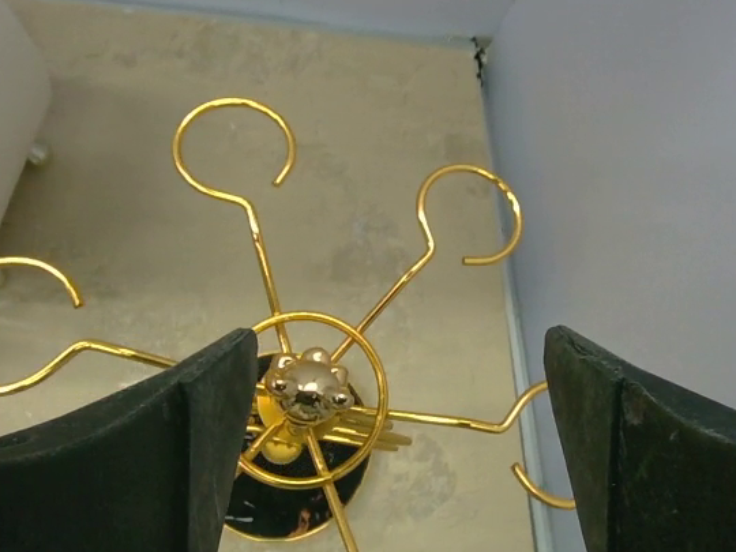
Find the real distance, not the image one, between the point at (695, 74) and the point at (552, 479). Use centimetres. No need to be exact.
~37 cm
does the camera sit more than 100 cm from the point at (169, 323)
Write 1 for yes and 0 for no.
0
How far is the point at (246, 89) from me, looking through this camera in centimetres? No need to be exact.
~60 cm
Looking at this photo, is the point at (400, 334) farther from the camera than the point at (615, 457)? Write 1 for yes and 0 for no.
1
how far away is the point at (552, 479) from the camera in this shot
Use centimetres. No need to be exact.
~50 cm
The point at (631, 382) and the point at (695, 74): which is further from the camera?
the point at (695, 74)
